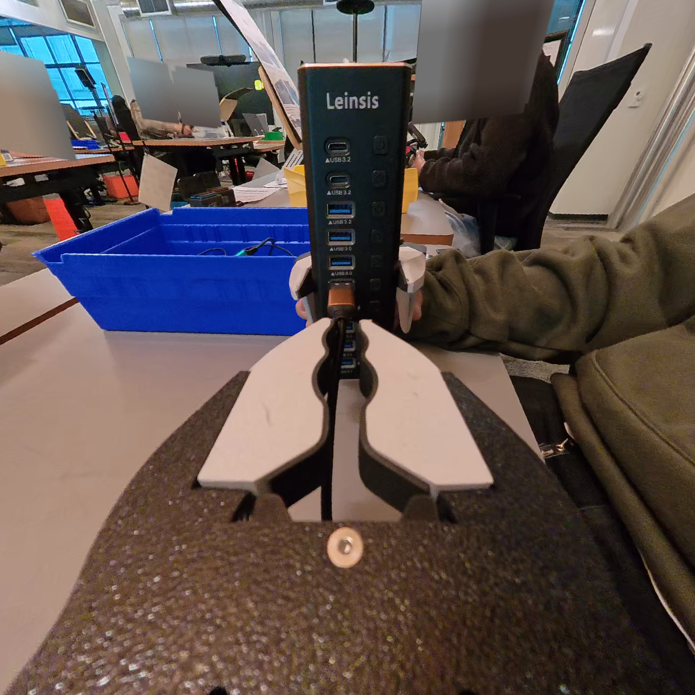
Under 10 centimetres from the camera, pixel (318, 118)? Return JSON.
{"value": false}
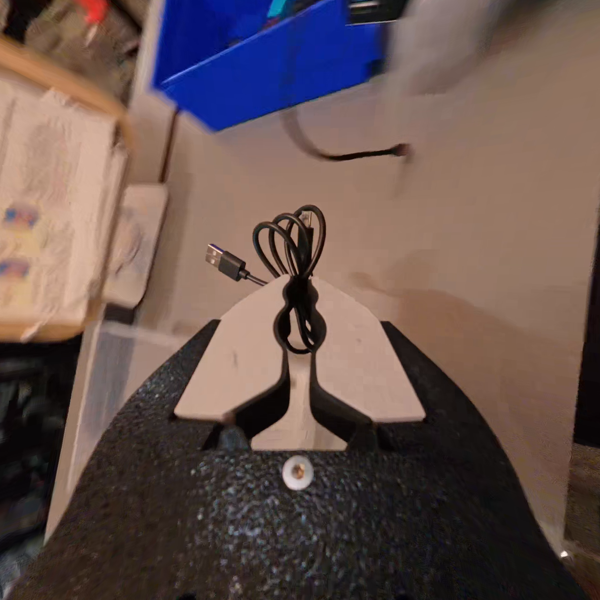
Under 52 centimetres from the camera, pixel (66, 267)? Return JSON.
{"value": true}
